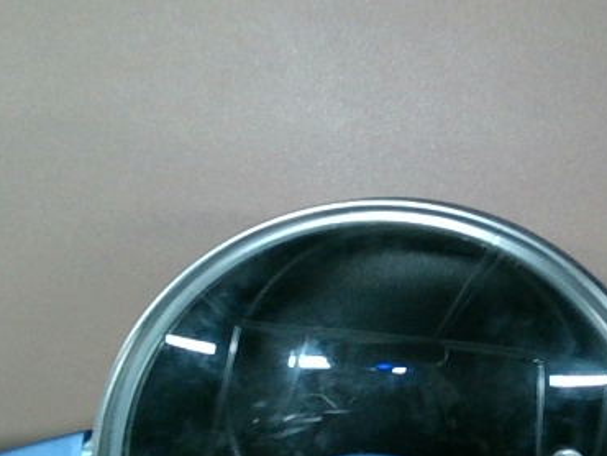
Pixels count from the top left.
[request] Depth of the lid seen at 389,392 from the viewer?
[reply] about 18.5 cm
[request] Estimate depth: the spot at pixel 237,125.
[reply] about 27.2 cm
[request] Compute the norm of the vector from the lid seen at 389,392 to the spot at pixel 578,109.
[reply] about 14.3 cm
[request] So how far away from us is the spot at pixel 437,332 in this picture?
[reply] about 18.7 cm
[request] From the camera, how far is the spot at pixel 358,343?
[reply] about 18.9 cm
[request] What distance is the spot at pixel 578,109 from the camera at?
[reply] about 24.6 cm
